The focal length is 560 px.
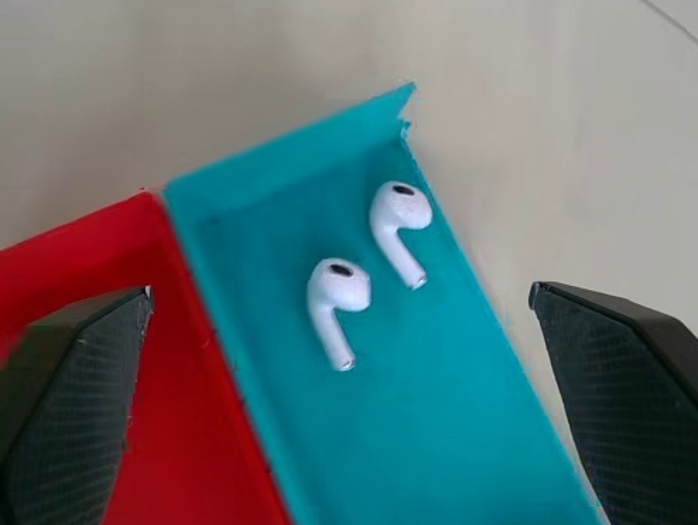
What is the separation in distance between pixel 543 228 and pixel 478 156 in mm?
34

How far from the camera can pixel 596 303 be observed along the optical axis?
0.086m

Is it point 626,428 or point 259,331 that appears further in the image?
point 259,331

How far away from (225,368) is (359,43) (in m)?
0.127

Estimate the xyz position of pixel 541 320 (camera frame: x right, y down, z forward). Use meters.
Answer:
(0.035, 0.011, 0.105)

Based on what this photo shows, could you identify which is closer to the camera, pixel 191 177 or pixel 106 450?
pixel 106 450

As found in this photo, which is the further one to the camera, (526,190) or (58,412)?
(526,190)

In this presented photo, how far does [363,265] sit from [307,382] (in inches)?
1.67

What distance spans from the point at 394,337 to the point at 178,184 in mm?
83

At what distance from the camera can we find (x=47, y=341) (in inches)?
2.75

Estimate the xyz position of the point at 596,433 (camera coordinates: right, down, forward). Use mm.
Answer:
(37, 25, 84)

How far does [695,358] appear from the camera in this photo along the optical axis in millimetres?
70

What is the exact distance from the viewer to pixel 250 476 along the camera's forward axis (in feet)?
0.520

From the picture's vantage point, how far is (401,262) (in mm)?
178

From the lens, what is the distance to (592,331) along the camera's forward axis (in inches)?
3.33

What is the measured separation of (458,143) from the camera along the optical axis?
0.201 m

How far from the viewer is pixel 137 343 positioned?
0.097 metres

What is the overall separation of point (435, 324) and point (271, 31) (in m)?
0.122

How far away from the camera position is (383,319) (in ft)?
0.599

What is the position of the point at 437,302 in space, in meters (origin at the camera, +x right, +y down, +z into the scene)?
(0.029, 0.013, 0.186)

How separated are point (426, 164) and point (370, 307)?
0.181 feet
